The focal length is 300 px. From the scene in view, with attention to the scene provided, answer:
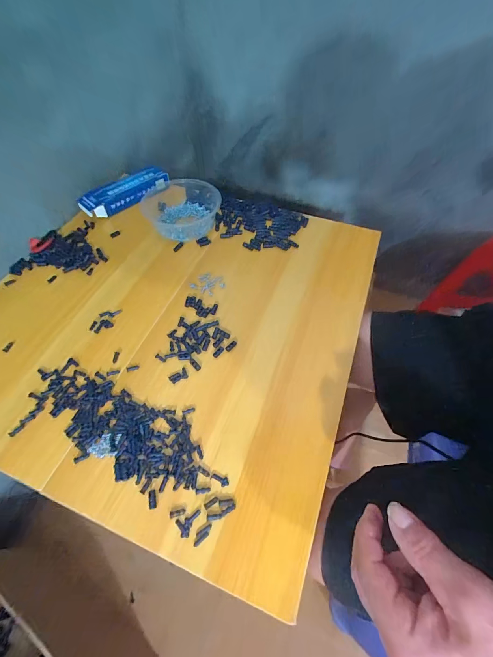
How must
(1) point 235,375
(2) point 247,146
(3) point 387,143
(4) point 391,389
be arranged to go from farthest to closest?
(2) point 247,146 → (3) point 387,143 → (4) point 391,389 → (1) point 235,375

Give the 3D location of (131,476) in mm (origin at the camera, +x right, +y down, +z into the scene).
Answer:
(-131, 169, 339)

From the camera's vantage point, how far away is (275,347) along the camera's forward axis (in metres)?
0.45

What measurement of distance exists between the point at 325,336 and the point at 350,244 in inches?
8.83

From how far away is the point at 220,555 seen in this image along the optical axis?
0.990 ft

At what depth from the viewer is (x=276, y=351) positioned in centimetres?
45.0

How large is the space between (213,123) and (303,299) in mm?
504

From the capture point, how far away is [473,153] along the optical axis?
0.73 m

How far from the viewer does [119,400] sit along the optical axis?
1.270 feet

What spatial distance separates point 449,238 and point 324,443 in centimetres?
89.3

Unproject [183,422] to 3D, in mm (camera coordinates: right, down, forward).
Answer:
(-79, 118, 372)

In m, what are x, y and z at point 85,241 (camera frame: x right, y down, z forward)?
(-0.297, -0.160, 0.547)

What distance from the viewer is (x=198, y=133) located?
738 mm

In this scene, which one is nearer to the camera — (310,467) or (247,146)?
(310,467)

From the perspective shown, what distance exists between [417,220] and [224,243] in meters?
0.71

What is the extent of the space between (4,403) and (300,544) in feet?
1.30

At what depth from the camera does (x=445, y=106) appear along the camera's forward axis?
0.63 m

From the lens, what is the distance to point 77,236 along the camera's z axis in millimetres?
553

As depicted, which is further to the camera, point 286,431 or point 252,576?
point 286,431

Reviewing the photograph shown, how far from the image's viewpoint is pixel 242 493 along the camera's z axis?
333 millimetres

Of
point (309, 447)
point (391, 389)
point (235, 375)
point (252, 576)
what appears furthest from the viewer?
point (391, 389)

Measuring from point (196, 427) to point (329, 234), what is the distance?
0.44 m

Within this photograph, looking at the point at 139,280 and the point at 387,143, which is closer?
the point at 139,280
